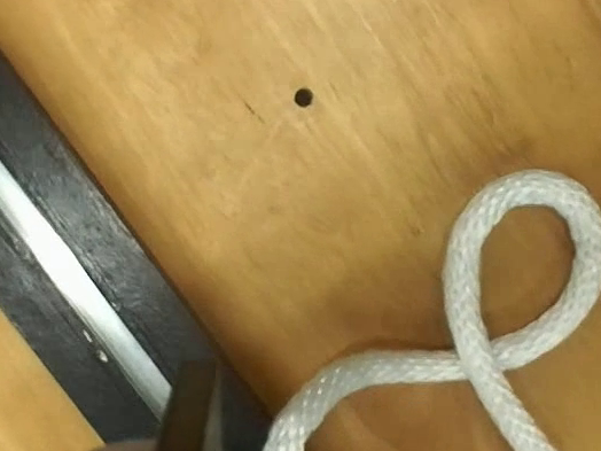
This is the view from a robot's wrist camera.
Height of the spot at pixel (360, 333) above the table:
0 millimeters.
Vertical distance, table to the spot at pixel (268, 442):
63 millimeters.
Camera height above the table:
426 millimeters.
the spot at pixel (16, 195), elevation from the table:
55 millimeters.
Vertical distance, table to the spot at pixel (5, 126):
55 millimeters.
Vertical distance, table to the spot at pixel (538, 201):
17 millimeters.
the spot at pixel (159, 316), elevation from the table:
55 millimeters.
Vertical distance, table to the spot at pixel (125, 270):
55 millimeters.
